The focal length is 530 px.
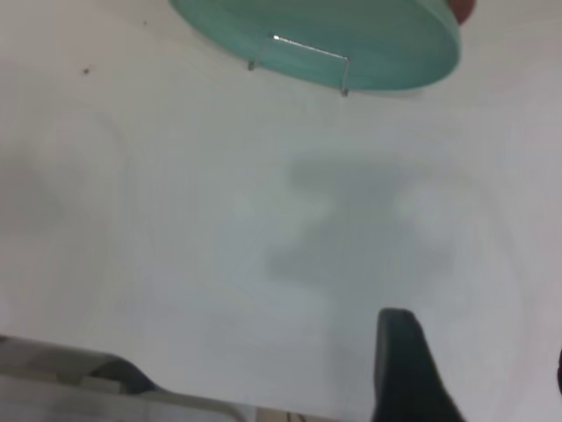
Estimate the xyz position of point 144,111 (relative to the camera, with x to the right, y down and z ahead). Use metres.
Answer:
(-0.115, -0.091, 0.467)

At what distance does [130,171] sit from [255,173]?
0.109 meters

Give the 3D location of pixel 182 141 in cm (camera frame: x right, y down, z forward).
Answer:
(-8.3, -6.5, 47.0)

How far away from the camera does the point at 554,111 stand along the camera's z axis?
0.476m

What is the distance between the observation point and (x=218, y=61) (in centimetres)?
46.5

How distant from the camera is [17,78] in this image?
463 mm

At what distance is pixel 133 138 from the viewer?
1.538ft

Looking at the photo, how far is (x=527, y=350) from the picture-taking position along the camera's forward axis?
0.489 m

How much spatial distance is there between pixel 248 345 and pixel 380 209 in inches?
6.73

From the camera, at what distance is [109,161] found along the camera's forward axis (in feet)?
1.541

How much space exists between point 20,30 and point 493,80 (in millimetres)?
411

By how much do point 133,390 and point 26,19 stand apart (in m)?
0.335

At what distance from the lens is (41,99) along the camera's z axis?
1.524ft

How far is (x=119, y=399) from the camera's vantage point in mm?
482

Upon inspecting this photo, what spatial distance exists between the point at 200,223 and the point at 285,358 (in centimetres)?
14.4

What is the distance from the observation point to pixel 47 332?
0.477 metres

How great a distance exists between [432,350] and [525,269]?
0.363 ft

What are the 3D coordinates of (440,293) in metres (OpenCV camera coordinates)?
(0.148, 0.070, 0.484)
